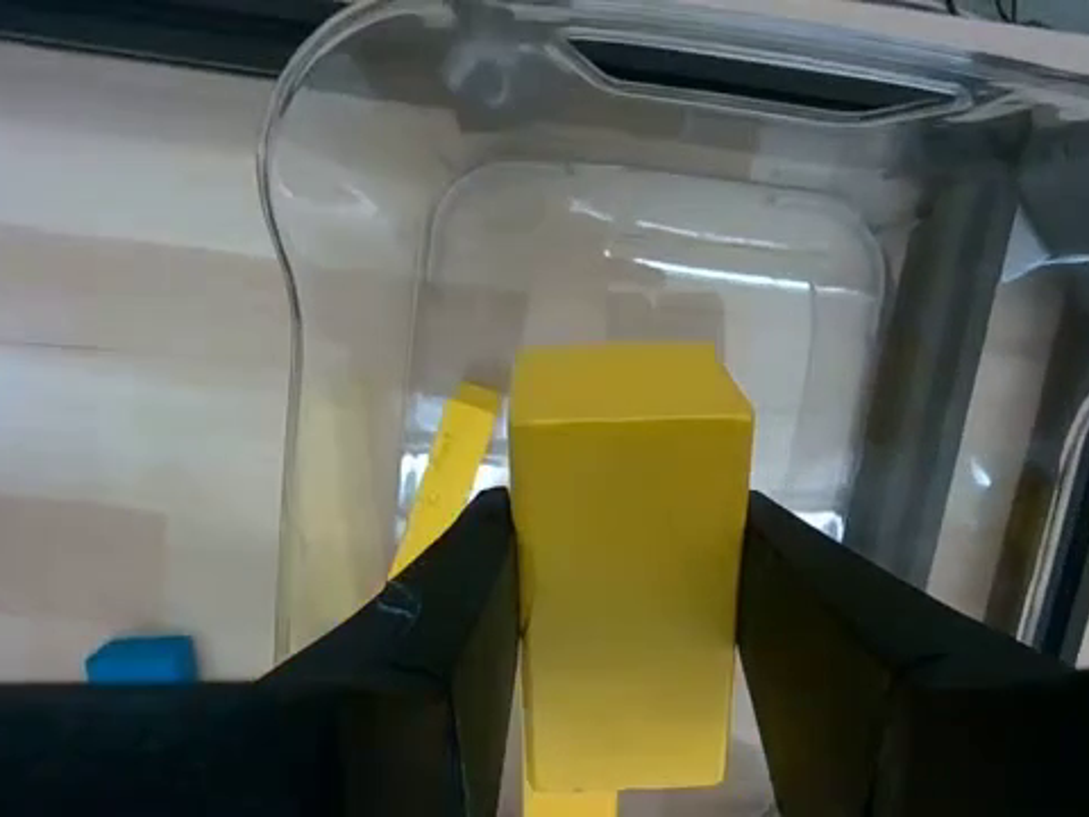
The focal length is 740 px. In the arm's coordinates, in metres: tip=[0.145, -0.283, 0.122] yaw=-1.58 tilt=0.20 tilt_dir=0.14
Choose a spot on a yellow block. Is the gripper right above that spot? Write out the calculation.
Yellow block: at (627, 411)
Going straight down, the gripper lands at: (639, 529)
Offset right in the image ≈ -0.003 m
Offset up in the image ≈ 0.019 m
Image right, in the arm's axes = (cos(yaw), sin(yaw)) = (cos(-1.58), sin(-1.58)) = (-0.009, -1.000)
Image up, in the arm's axes = (-sin(yaw), cos(yaw)) = (1.000, -0.009)
Move = offset right × image right + offset up × image up = -0.003 × (-0.009, -1.000) + 0.019 × (1.000, -0.009) = (0.019, 0.003) m
Goal = tip + move = (0.145, -0.283) + (0.019, 0.003) = (0.164, -0.280) m
Length of the move = √(0.019² + 0.003²) = 0.019 m
Lined up (within 0.02 m)? 0.019 < 0.02, so yes
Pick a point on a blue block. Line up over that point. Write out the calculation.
Blue block: at (139, 659)
Going straight down, the gripper lands at: (639, 529)
Offset right in the image ≈ -0.156 m
Offset up in the image ≈ -0.087 m
Image right, in the arm's axes = (cos(yaw), sin(yaw)) = (cos(-1.58), sin(-1.58)) = (-0.009, -1.000)
Image up, in the arm's axes = (-sin(yaw), cos(yaw)) = (1.000, -0.009)
Move = offset right × image right + offset up × image up = -0.156 × (-0.009, -1.000) + (-0.087) × (1.000, -0.009) = (-0.086, 0.157) m
Goal = tip + move = (0.145, -0.283) + (-0.086, 0.157) = (0.059, -0.126) m
Length of the move = √((-0.086)² + 0.157²) = 0.179 m
Already lined up (within 0.02 m)? 0.179 ≥ 0.02, so no
